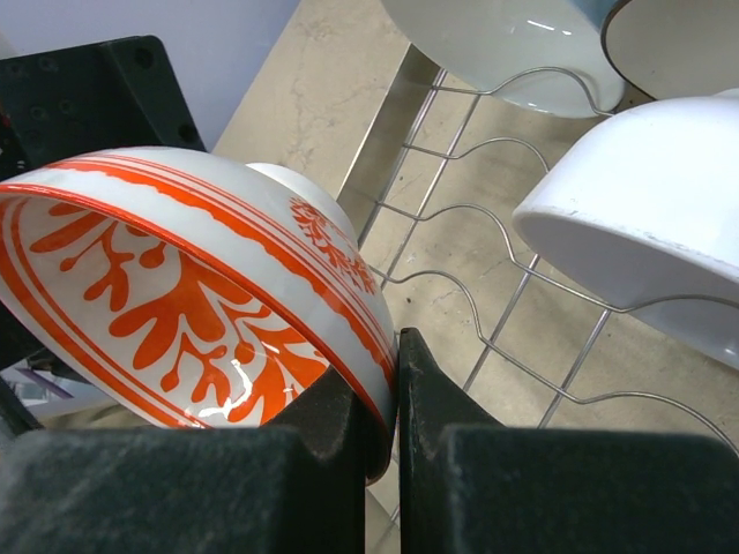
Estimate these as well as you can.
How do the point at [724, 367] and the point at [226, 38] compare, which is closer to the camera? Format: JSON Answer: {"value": "point at [724, 367]"}
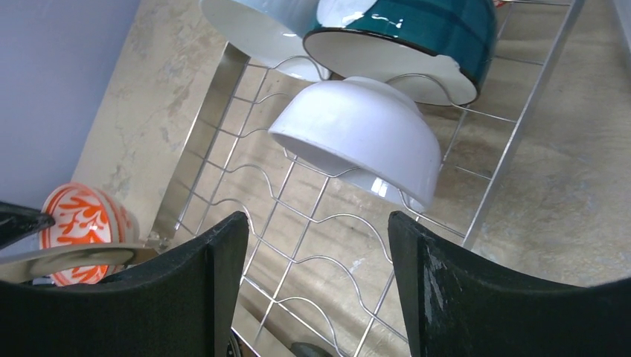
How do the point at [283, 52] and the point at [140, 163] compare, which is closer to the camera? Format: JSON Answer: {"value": "point at [283, 52]"}
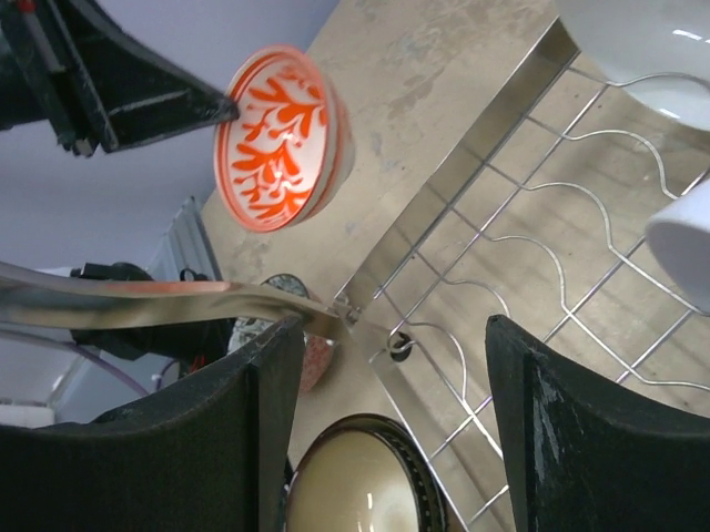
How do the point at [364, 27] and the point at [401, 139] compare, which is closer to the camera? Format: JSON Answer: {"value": "point at [401, 139]"}
